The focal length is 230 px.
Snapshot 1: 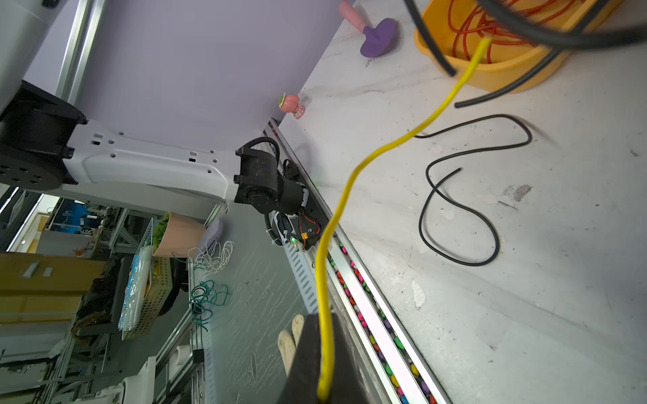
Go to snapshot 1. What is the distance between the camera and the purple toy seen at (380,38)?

43.0 centimetres

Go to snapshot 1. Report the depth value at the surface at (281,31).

54.7 centimetres

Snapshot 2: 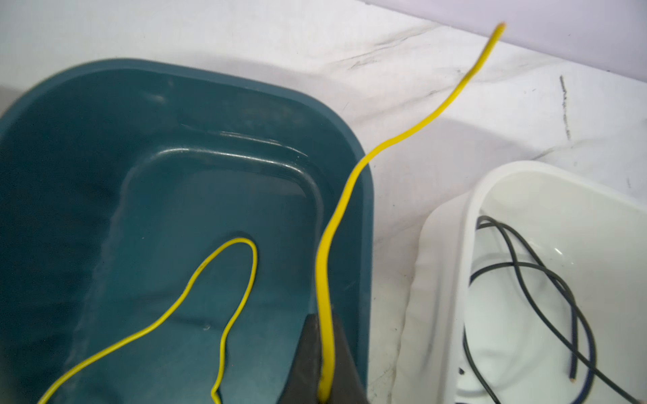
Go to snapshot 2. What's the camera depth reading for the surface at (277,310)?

15.0 centimetres

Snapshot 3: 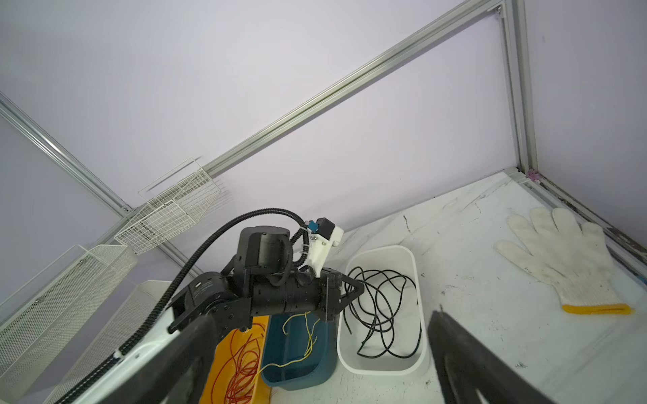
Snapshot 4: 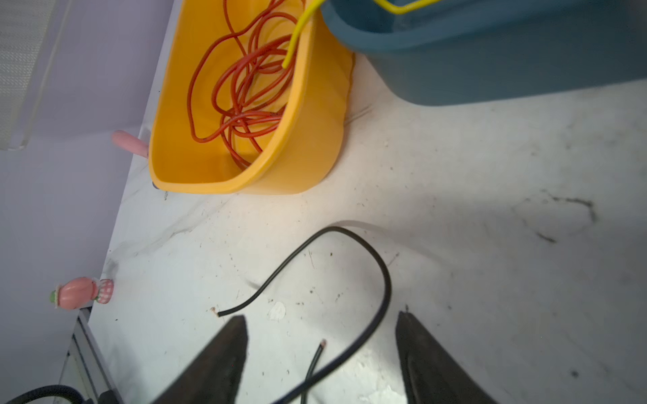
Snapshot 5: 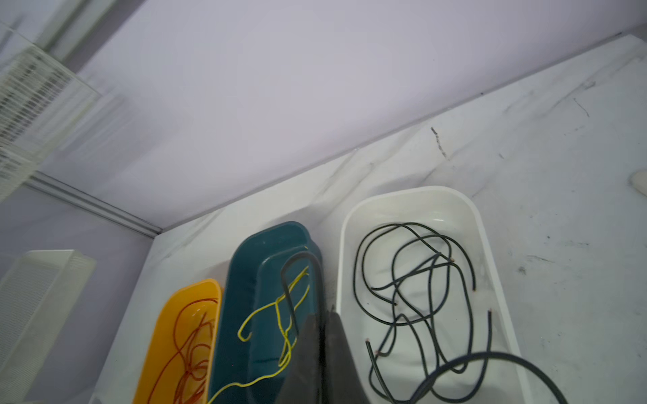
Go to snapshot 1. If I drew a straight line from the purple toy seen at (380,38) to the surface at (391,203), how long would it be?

30.8 centimetres

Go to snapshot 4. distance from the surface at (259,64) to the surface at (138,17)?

41.9 centimetres

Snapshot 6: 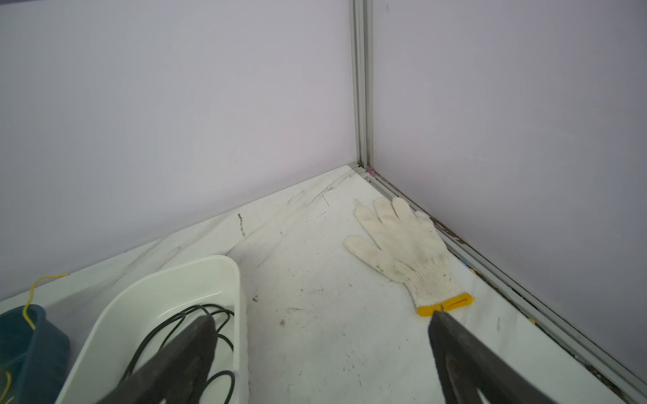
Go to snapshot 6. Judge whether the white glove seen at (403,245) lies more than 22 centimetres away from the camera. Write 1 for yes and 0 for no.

1

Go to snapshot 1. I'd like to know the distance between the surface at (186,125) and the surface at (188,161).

32.5 centimetres

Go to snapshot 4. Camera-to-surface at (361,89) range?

15.9 centimetres

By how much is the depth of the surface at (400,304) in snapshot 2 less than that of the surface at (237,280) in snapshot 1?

40.0 centimetres

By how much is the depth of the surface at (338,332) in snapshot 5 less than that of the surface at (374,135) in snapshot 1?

30.3 centimetres

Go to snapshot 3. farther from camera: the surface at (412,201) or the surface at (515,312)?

the surface at (412,201)

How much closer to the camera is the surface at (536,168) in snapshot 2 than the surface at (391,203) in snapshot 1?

19.6 centimetres

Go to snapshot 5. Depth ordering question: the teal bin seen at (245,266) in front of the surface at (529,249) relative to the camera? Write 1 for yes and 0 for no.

0

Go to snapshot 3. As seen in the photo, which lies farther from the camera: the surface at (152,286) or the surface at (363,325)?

the surface at (152,286)

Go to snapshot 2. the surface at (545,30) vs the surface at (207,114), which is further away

the surface at (545,30)

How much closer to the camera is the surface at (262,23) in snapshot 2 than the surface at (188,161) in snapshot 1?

12.7 centimetres

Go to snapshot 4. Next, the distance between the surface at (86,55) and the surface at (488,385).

62.4 centimetres

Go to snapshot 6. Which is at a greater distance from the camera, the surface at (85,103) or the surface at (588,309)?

the surface at (85,103)

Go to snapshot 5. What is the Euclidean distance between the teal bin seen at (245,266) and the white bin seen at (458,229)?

33.9 centimetres

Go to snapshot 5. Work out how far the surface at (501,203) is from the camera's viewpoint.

29.7 centimetres

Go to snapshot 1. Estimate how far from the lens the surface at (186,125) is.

58.5 centimetres

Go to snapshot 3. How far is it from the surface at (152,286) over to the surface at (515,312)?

94.5 centimetres

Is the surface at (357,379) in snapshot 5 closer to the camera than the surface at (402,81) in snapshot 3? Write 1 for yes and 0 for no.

1

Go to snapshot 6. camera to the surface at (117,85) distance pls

34.5 centimetres

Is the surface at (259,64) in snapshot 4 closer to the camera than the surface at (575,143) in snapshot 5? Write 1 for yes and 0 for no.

1

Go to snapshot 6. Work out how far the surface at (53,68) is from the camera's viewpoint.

31.0 centimetres

